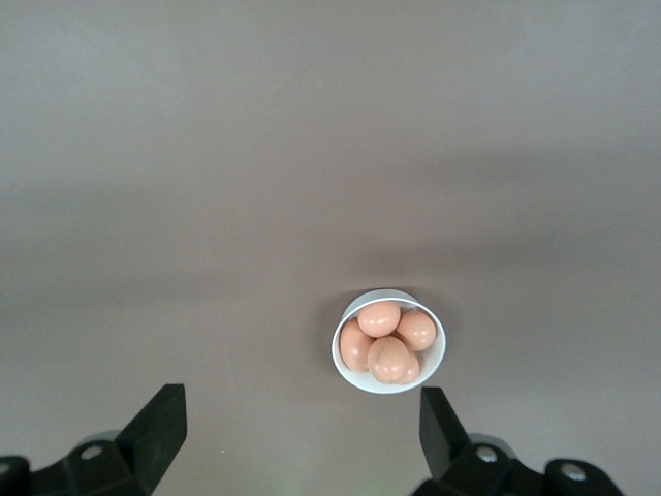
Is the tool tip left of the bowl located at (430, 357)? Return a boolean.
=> true
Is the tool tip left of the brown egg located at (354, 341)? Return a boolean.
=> true
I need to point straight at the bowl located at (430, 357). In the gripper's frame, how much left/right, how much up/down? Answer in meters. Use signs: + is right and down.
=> [0.116, 0.083]
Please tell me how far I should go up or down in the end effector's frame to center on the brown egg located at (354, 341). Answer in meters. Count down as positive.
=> 0.064
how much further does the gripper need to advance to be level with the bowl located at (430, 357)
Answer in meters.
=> 0.249
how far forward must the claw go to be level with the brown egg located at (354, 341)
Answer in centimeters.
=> 24.5
